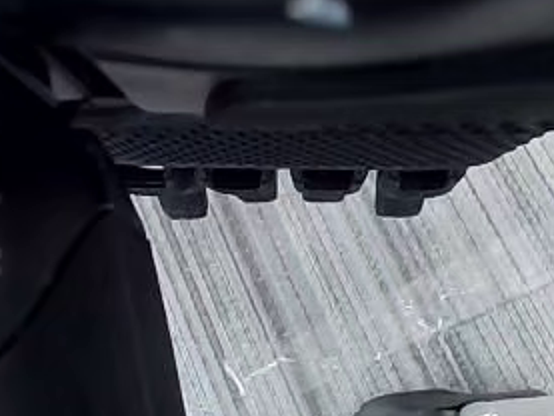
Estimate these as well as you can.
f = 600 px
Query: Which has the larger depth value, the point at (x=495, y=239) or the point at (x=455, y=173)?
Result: The point at (x=495, y=239)
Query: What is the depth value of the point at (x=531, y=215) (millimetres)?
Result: 626 millimeters
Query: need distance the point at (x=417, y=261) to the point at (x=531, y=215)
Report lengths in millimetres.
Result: 118 millimeters
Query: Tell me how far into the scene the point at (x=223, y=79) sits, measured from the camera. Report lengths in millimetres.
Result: 66 millimeters
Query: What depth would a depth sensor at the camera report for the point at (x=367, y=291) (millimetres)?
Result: 631 millimeters
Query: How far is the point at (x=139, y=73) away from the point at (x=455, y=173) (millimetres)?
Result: 71 millimeters
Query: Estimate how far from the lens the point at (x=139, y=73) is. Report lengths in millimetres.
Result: 64 millimeters
